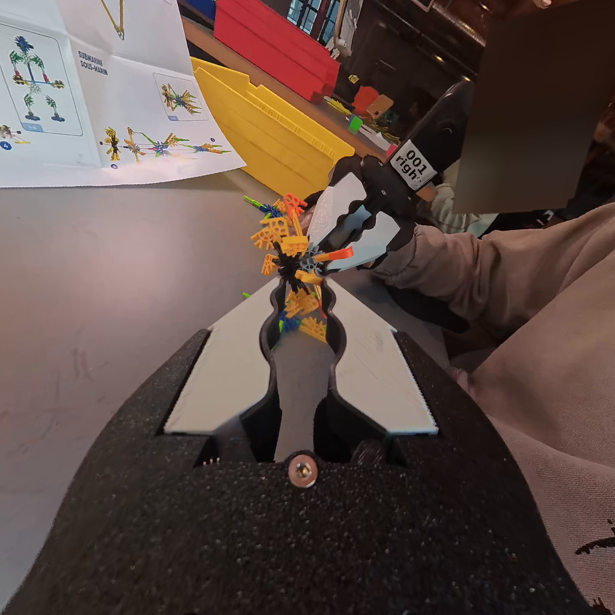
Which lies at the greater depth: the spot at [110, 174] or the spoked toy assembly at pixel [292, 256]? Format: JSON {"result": "spot at [110, 174]"}
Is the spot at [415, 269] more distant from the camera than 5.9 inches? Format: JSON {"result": true}
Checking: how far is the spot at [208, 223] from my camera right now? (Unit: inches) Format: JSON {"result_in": 12.5}
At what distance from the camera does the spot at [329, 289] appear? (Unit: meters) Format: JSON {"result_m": 0.124}
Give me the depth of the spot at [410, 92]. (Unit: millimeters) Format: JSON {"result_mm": 4549}
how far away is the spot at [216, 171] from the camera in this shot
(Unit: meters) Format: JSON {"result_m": 0.376}
